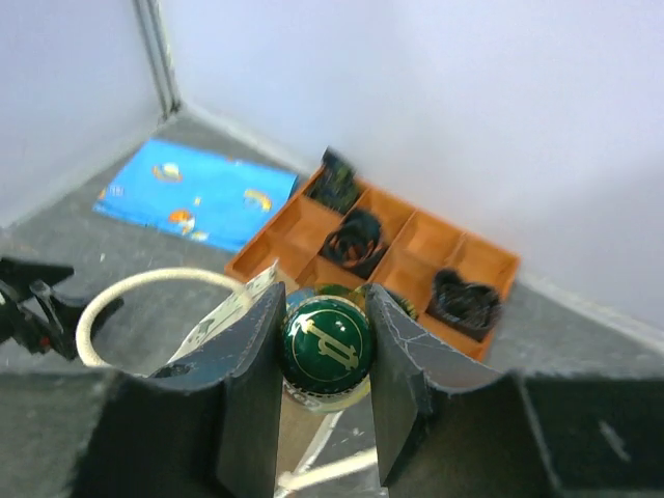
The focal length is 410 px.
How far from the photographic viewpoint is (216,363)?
0.08 metres

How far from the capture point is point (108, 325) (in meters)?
0.53

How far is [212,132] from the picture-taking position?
77.4 centimetres

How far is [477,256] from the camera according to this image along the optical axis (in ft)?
2.07

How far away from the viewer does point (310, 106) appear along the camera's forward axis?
2.124 feet

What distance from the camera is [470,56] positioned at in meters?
0.47

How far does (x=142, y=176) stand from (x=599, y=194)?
67.8 cm

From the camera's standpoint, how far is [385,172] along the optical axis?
65.3cm

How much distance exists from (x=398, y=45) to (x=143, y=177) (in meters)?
0.46

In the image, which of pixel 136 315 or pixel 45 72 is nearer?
pixel 136 315

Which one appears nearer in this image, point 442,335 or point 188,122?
point 442,335

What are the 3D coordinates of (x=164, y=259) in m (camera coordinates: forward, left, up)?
(0.598, 0.248, -0.014)

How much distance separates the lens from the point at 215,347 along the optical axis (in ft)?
0.29

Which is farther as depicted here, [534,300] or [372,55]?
[534,300]

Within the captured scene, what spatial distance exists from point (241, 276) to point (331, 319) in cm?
43.9

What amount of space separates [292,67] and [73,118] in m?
0.38

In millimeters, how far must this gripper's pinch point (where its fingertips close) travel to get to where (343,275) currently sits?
405

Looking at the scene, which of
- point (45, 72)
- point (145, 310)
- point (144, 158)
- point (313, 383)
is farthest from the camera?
point (144, 158)

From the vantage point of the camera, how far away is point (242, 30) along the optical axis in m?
0.62

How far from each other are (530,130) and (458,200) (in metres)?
0.15

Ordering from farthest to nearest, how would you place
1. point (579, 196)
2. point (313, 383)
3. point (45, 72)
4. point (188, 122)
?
point (188, 122) > point (45, 72) > point (579, 196) > point (313, 383)

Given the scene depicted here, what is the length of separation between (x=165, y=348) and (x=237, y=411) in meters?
0.50

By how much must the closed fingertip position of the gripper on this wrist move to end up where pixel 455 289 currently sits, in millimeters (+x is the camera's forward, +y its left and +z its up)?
(395, -169, -36)

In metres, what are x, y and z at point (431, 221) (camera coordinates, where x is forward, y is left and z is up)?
(0.642, -0.157, 0.046)

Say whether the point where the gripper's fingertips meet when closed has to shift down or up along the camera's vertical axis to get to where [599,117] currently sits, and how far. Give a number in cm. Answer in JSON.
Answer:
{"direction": "up", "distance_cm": 16.3}

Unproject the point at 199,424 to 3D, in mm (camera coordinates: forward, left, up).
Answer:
(51, 17, -22)

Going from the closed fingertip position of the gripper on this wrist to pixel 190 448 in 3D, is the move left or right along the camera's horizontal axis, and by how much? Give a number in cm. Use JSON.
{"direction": "left", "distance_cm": 1.7}
